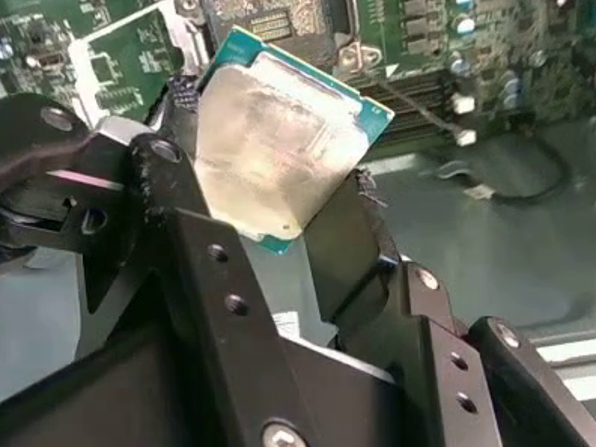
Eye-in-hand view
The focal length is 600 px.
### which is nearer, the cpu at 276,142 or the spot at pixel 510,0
The cpu at 276,142.

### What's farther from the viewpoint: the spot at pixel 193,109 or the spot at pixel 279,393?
The spot at pixel 193,109.

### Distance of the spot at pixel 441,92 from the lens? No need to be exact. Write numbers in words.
Thirty-two centimetres.

